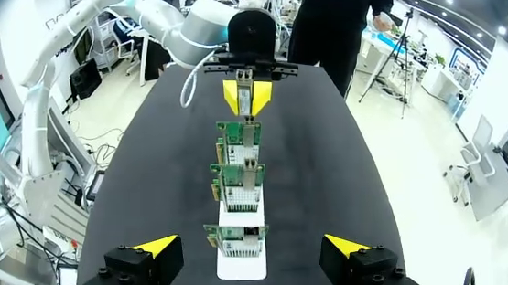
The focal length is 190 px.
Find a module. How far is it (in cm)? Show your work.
Location: (237, 186)
Endpoints: (211, 185), (262, 185)
Span in the image = 262 - 211 = 51 px
Real span ~ 6.6 cm
Distance = focal length * real span / span in the image = 190 * 6.6 / 51 = 24.6 cm
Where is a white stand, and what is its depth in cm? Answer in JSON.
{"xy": [231, 269], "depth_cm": 28.3}
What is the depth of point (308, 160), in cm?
42.0
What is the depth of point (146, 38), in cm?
160.8
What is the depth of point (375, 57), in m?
2.329
